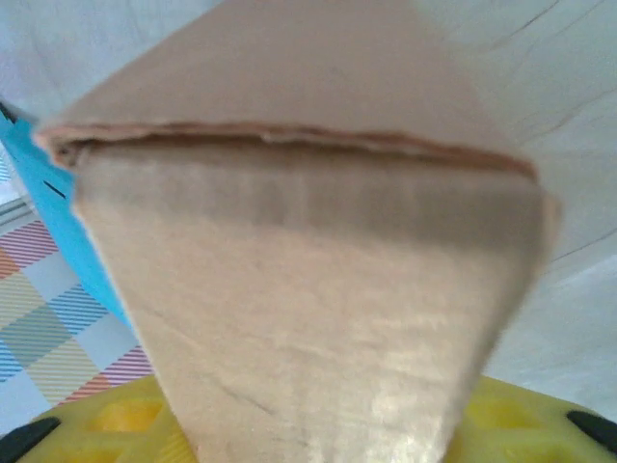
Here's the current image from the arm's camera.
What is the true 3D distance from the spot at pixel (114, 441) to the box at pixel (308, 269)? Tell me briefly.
Roughly 1.7 inches in a straight line.
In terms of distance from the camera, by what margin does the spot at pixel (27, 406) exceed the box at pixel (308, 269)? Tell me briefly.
23.2 inches behind.
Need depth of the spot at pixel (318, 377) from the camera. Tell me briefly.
Estimated at 2.1 inches.
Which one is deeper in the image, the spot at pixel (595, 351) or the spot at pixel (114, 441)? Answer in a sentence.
The spot at pixel (595, 351) is further.
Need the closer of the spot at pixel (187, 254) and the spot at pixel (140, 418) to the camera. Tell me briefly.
Going with the spot at pixel (187, 254).
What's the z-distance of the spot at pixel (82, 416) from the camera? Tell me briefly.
2.5 inches.
